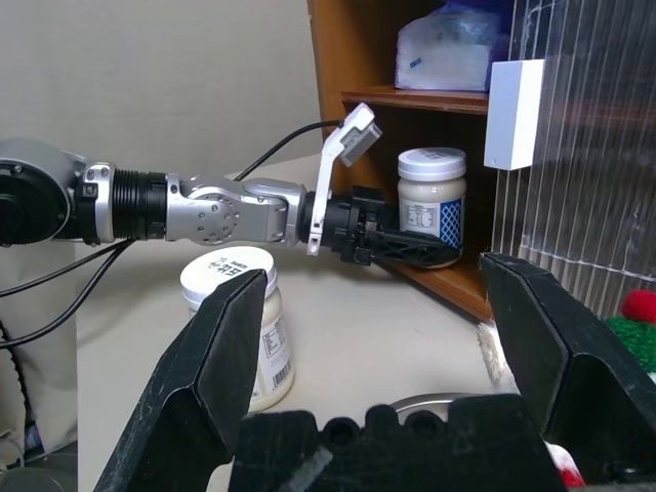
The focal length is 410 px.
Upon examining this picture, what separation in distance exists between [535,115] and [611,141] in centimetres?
4.1

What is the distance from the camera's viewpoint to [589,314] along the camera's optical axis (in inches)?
2.93

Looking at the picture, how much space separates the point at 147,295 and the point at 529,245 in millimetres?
298

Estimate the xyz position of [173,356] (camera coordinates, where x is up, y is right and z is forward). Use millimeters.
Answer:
(-20, -27, 73)

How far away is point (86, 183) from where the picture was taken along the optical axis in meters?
0.27

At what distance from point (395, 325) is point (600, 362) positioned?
0.24 metres

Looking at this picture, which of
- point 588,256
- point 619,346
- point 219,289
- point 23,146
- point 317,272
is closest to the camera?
point 619,346

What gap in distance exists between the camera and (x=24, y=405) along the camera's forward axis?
1029mm

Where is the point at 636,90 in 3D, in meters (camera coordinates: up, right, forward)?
(0.070, 0.140, 0.180)

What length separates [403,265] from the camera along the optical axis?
344 millimetres

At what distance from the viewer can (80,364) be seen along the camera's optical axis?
0.881 feet

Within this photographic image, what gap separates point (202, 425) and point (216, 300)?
0.03 meters

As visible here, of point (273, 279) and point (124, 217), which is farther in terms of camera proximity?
point (124, 217)

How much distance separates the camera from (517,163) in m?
0.22

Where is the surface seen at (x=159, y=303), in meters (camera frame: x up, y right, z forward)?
(-0.048, -0.136, 0.335)

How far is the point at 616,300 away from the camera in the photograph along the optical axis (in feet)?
0.67

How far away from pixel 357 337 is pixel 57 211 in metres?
0.22

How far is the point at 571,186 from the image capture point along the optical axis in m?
0.21

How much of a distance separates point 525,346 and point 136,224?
278mm

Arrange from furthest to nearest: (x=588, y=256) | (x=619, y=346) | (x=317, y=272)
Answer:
(x=317, y=272), (x=588, y=256), (x=619, y=346)

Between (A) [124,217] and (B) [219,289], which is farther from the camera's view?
(A) [124,217]

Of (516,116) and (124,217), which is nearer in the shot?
(516,116)

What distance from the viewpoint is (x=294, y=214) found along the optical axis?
1.046ft
